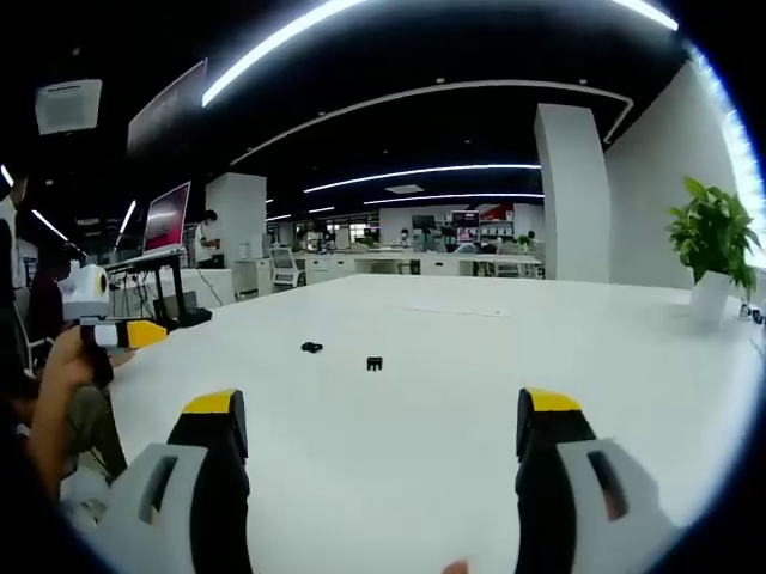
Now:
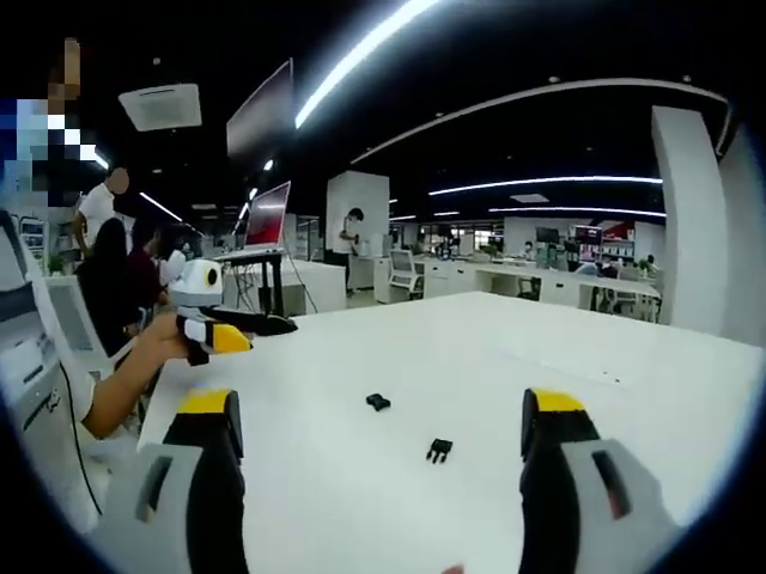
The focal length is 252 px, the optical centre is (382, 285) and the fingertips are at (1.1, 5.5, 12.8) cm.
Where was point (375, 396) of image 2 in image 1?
[308, 344]
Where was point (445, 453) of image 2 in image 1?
[380, 364]
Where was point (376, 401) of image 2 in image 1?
[310, 347]
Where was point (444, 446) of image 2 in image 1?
[377, 361]
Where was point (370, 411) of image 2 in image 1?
[307, 356]
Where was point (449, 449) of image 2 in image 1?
[381, 361]
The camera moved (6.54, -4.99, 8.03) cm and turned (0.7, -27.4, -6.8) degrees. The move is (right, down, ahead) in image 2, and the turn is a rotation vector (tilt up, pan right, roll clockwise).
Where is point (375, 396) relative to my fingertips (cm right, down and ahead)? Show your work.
Same point in image 1: (308, 344)
Lens distortion: too large to triangulate
Estimated depth ≈ 30.6 cm
Right of the camera ≈ -0.9 cm
Down from the camera ≈ 14.4 cm
Offset = (right, down, depth) − fingertips = (-0.9, 14.4, 30.6) − (1.1, 5.5, 12.8) = (-2.0, 8.9, 17.8) cm
Between the fingers? no
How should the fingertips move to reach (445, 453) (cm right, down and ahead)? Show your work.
Same point in image 1: (380, 364)
Lens distortion: too large to triangulate
Estimated depth ≈ 20.3 cm
Right of the camera ≈ 6.3 cm
Down from the camera ≈ 16.6 cm
Offset = (right, down, depth) − fingertips = (6.3, 16.6, 20.3) − (1.1, 5.5, 12.8) = (5.2, 11.1, 7.5) cm
Between the fingers? no
